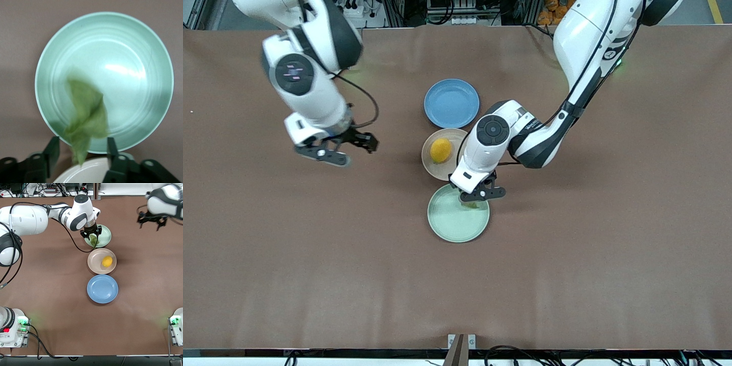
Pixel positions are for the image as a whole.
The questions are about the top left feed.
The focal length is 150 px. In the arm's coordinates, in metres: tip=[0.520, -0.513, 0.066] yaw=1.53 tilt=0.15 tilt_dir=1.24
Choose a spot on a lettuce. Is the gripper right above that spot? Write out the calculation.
Lettuce: at (86, 119)
Spot straight below the gripper: (81, 137)
Offset right in the image: about 0.008 m
Offset up in the image: about 0.021 m
Image right, in the arm's axes = (cos(yaw), sin(yaw)) = (cos(1.53), sin(1.53)) = (0.041, 0.999)
Image up, in the arm's axes = (-sin(yaw), cos(yaw)) = (-0.999, 0.041)
Move = offset right * image right + offset up * image up = 0.008 * (0.041, 0.999) + 0.021 * (-0.999, 0.041) = (-0.021, 0.009) m
New position = tip + move = (0.520, -0.513) + (-0.021, 0.009) = (0.499, -0.504) m
Distance to move = sqrt((-0.021)^2 + 0.009^2) = 0.023 m
Lined up (within 0.02 m)? 0.023 >= 0.02, so no
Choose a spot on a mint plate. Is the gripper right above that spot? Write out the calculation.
Mint plate: at (159, 57)
Spot straight below the gripper: (81, 137)
Offset right in the image: about 0.116 m
Offset up in the image: about 0.105 m
Image right, in the arm's axes = (cos(yaw), sin(yaw)) = (cos(1.53), sin(1.53)) = (0.041, 0.999)
Image up, in the arm's axes = (-sin(yaw), cos(yaw)) = (-0.999, 0.041)
Move = offset right * image right + offset up * image up = 0.116 * (0.041, 0.999) + 0.105 * (-0.999, 0.041) = (-0.100, 0.120) m
New position = tip + move = (0.520, -0.513) + (-0.100, 0.120) = (0.420, -0.393) m
Distance to move = sqrt((-0.100)^2 + 0.120^2) = 0.156 m
Lined up (within 0.02 m)? 0.156 >= 0.02, so no
